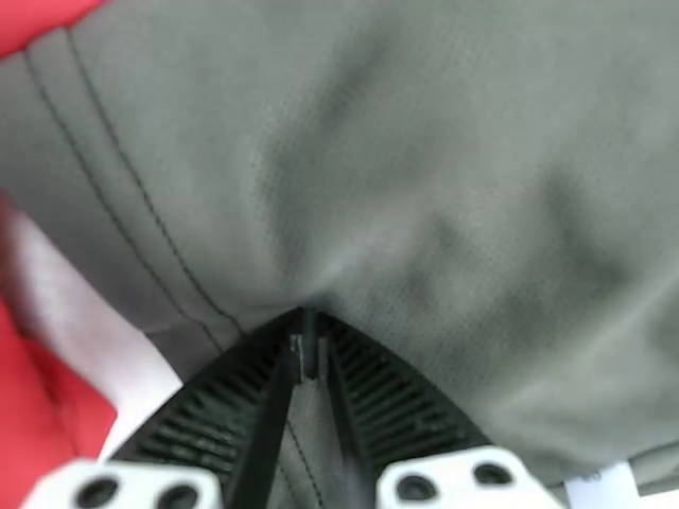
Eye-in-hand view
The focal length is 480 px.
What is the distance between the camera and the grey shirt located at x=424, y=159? 0.108 m
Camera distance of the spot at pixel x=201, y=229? 0.106 m
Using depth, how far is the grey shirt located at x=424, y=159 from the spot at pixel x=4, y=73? 0.090 m
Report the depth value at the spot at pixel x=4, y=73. 0.098 m
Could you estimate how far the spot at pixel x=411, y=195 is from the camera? 0.111 m
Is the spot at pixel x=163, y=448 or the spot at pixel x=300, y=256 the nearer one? the spot at pixel x=163, y=448
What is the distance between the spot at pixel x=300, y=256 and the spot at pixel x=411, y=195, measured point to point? 0.029 m
